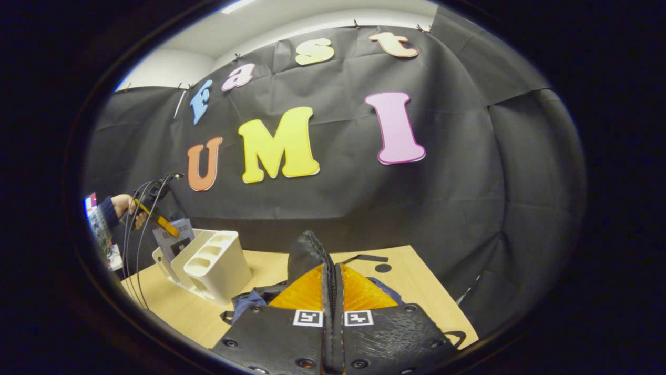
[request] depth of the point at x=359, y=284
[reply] 9.7 cm.
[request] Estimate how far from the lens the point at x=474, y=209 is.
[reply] 48.2 cm.
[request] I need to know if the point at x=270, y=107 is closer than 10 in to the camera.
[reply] No.
